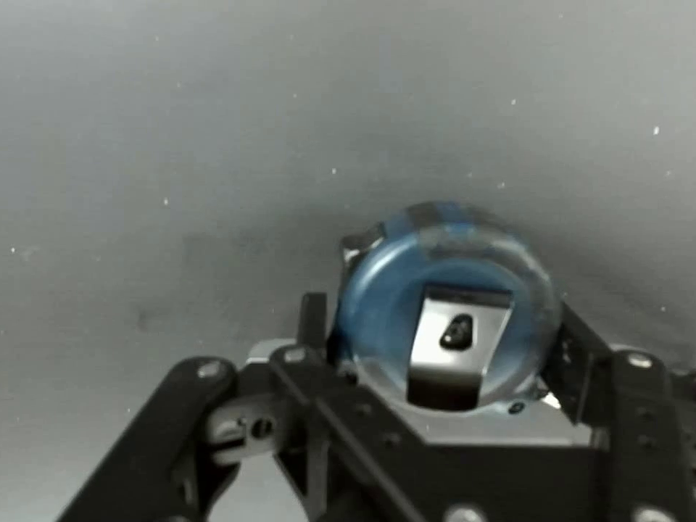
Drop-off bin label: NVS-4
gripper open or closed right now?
Partly open, around an object
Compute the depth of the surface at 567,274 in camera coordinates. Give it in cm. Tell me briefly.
Depth: 20.4 cm.
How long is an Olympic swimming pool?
An Olympic swimming pool is 50 metres long.
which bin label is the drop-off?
The drop-off bin label is NVS-4.
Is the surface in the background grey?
Yes, the background surface is grey.
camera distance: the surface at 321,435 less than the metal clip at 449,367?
yep
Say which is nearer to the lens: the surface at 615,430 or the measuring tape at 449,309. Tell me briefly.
Should be the surface at 615,430.
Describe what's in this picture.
A black robotic gripper has its fingers around a rounded blue tape measure with a metal clip, over a plain grey surface.
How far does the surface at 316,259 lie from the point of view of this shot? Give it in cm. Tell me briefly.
Estimated at 20.6 cm.
